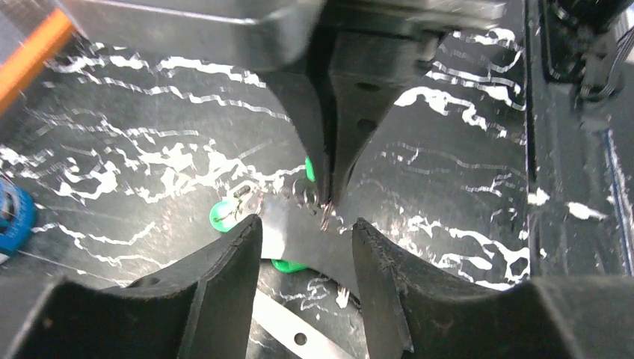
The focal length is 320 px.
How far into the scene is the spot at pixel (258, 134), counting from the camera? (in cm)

26.4

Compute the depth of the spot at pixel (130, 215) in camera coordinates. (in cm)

23.0

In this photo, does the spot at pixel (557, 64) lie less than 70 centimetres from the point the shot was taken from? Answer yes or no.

Yes

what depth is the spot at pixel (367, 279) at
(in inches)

4.2

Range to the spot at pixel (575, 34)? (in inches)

12.7

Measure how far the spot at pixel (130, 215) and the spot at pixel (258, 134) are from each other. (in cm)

11.2

